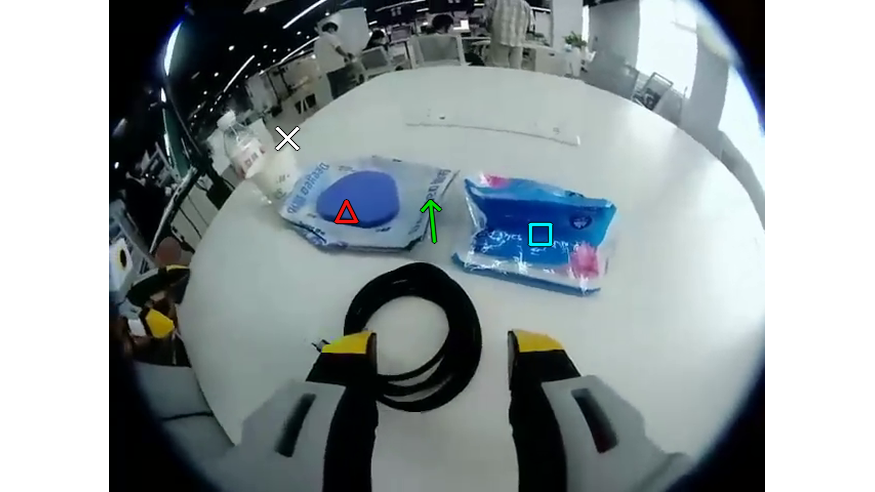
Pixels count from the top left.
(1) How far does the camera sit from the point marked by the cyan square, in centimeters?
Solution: 16 cm
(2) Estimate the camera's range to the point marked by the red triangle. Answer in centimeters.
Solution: 21 cm
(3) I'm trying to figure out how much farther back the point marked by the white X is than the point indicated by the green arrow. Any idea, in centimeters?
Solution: 27 cm
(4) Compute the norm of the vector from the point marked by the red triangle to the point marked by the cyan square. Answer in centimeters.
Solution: 19 cm
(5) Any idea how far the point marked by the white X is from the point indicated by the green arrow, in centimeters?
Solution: 57 cm
